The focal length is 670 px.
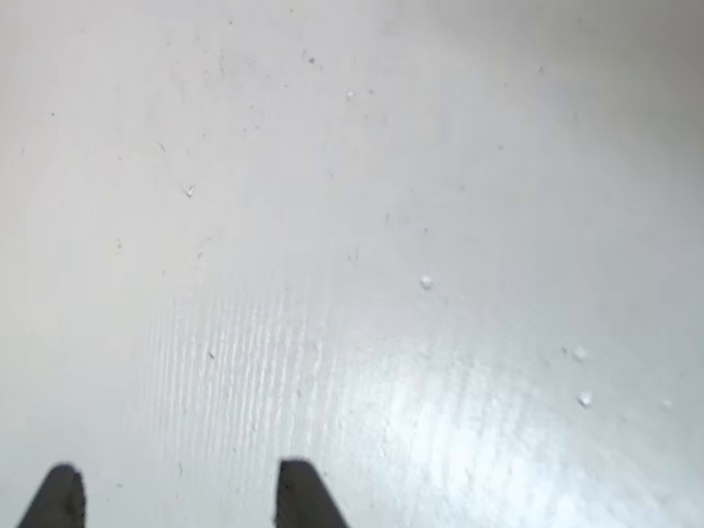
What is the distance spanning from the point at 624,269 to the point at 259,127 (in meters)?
0.097

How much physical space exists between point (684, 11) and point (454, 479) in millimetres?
107

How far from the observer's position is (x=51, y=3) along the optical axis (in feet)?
0.851

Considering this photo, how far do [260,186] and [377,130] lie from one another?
0.144 ft

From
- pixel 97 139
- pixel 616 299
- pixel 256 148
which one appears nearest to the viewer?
pixel 616 299

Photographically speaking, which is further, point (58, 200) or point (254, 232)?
point (58, 200)

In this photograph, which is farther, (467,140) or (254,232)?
(254,232)

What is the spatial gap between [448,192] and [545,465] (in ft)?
0.186

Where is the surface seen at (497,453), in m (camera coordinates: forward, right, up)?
(0.175, 0.029, -0.037)

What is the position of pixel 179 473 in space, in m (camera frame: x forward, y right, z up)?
(0.246, -0.063, -0.069)

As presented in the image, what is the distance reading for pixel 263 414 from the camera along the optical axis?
0.711 feet

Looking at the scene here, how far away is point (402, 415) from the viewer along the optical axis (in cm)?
18.7

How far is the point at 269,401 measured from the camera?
0.214 m

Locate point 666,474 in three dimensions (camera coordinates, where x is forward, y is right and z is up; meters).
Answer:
(0.155, 0.054, -0.034)

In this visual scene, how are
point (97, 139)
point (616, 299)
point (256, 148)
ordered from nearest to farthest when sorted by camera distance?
point (616, 299) < point (256, 148) < point (97, 139)

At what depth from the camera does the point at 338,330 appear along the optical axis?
0.194m

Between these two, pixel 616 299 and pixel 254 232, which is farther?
pixel 254 232

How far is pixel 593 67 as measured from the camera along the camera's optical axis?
0.478 feet

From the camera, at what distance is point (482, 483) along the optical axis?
178 millimetres

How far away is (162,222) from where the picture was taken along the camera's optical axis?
0.232 meters

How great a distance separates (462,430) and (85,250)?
0.541ft

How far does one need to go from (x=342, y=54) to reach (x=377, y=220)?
41mm

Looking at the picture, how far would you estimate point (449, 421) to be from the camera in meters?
0.179
